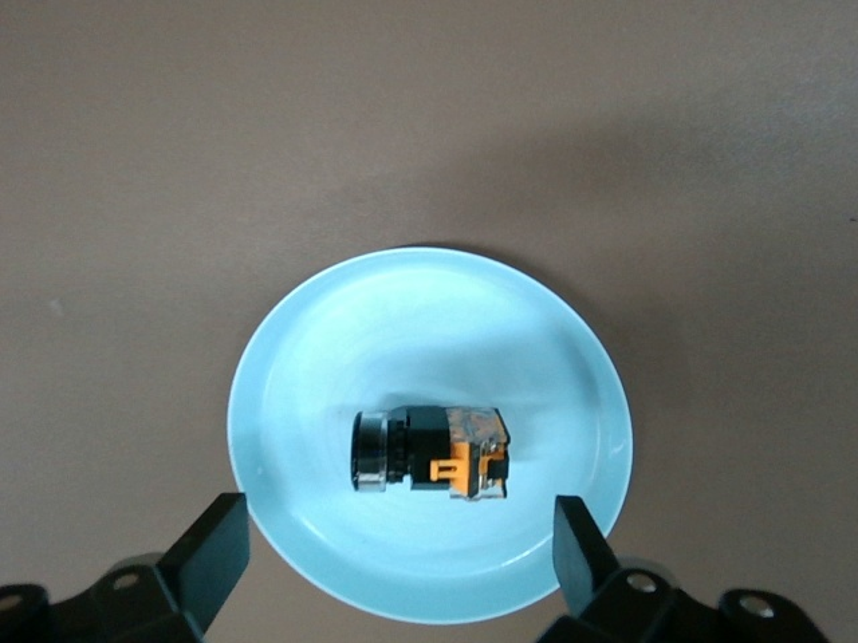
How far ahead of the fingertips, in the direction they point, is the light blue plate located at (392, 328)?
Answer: 7.8 centimeters
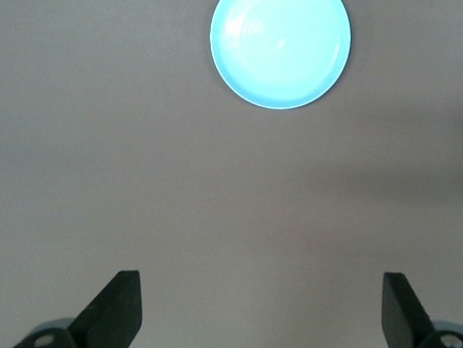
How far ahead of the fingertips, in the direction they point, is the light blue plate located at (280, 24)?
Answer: 40.3 centimeters
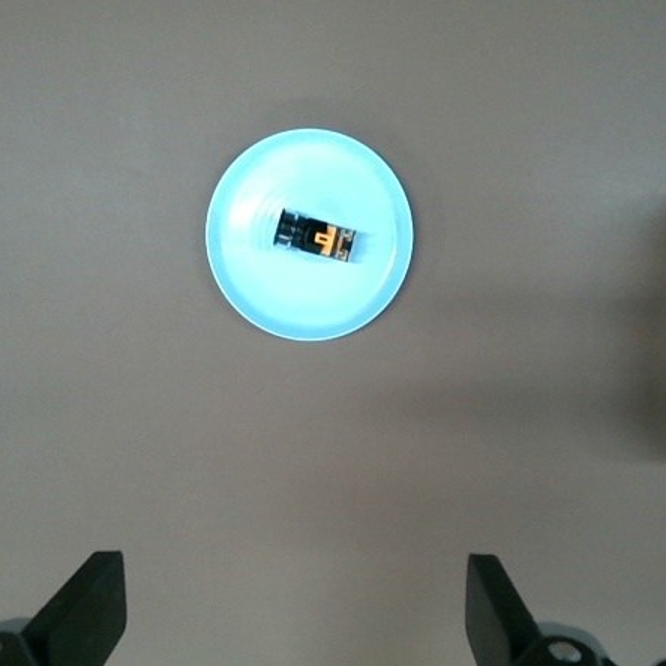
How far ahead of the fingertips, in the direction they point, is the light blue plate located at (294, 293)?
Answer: 38.9 centimeters
